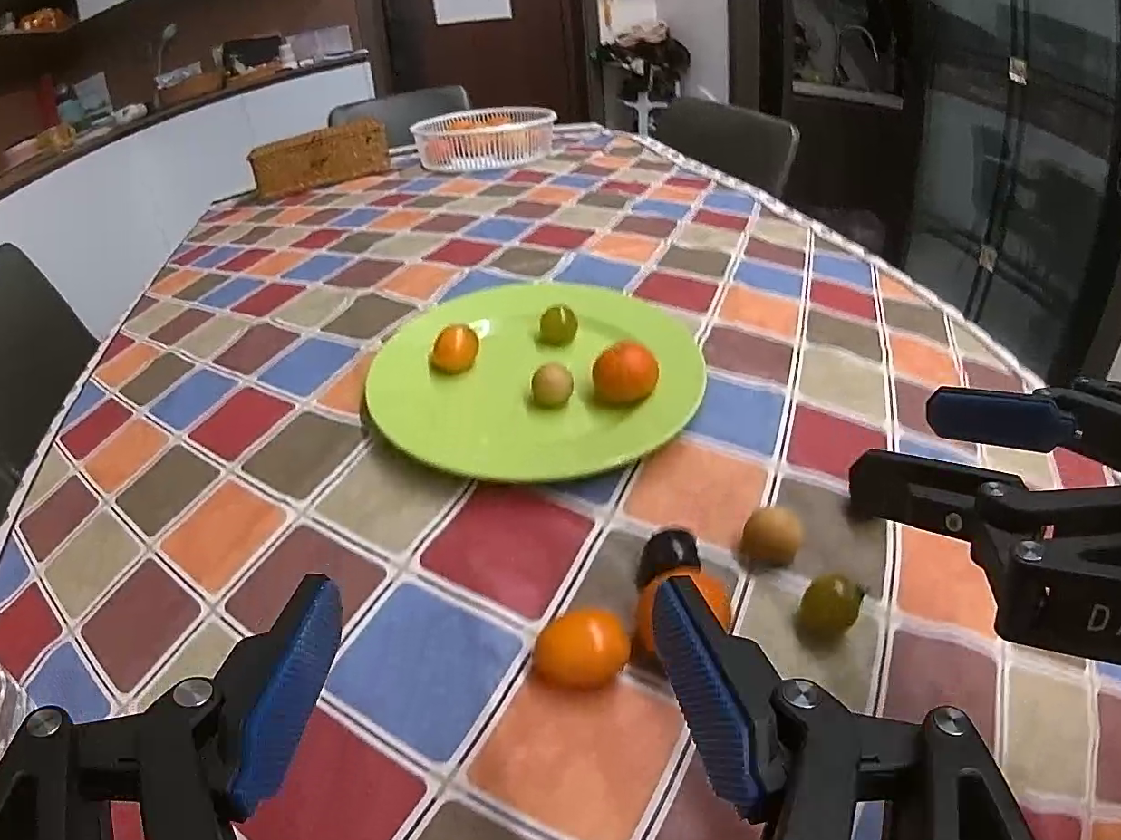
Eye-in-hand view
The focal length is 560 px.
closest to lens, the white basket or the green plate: the green plate
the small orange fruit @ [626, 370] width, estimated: 40 millimeters
